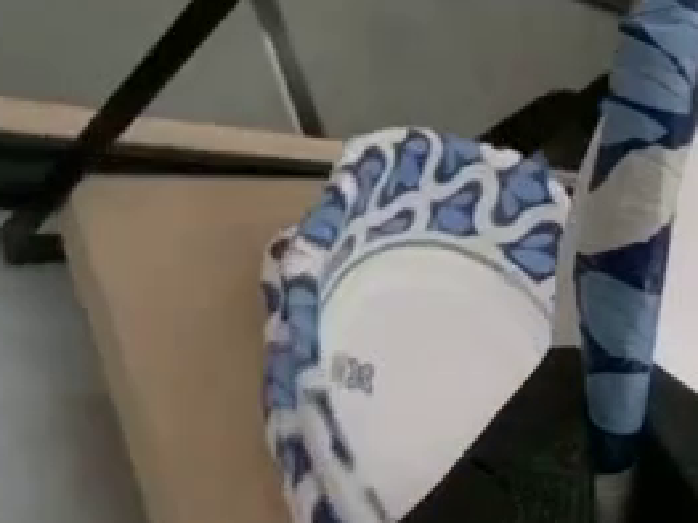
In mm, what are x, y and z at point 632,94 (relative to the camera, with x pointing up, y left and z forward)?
(17, -28, 82)

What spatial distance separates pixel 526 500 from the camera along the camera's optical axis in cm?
6.6

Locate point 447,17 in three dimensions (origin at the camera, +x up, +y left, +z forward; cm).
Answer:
(66.6, -26.9, 232.4)

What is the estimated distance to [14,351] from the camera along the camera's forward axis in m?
0.296

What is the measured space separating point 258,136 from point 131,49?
124.4 centimetres

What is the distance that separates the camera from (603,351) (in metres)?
0.083

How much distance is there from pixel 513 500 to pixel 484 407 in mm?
246

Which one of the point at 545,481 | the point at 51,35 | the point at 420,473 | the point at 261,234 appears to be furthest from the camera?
the point at 51,35

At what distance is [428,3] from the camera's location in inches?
90.38

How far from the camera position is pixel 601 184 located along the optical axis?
0.083 m

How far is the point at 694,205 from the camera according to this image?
14.1 centimetres

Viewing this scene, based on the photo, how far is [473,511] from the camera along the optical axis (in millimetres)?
66

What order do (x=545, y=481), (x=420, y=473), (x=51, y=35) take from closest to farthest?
1. (x=545, y=481)
2. (x=420, y=473)
3. (x=51, y=35)

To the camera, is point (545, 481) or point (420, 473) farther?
point (420, 473)

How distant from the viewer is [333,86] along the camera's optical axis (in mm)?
1841

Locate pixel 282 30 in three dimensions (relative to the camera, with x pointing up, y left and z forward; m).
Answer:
(0.475, 0.129, 1.817)

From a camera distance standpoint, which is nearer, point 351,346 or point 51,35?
point 351,346

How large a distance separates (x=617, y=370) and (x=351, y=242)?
0.197 metres

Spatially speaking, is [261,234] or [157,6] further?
[157,6]

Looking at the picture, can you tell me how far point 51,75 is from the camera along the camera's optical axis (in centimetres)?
144.5

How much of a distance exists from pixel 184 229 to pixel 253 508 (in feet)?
0.322

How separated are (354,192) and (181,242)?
7.3cm

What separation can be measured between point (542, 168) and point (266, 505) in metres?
0.156
